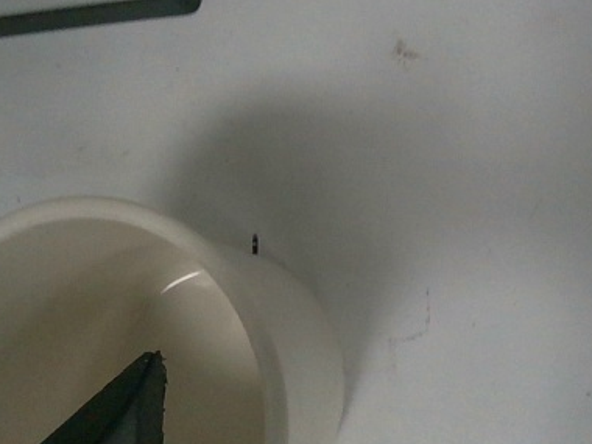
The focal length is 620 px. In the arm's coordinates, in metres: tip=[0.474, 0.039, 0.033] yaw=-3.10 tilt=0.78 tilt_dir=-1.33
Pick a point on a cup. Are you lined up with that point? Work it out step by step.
Cup: at (162, 295)
Going straight down, the gripper lands at: (426, 361)
Error right in the picture ≈ -0.091 m
Error up in the picture ≈ 0.021 m
Picture right, in the arm's axes = (cos(yaw), sin(yaw)) = (cos(-3.10), sin(-3.10)) = (-0.999, -0.042)
Picture up, in the arm's axes = (-sin(yaw), cos(yaw)) = (0.042, -0.999)
Move = error right * picture right + error up * picture up = -0.091 * (-0.999, -0.042) + 0.021 * (0.042, -0.999) = (0.092, -0.017) m
Target = tip + move = (0.474, 0.039) + (0.092, -0.017) = (0.566, 0.022) m
Length of the move = sqrt(0.092^2 + (-0.017)^2) = 0.094 m
Lined up (within 0.02 m)? 0.094 >= 0.02, so no
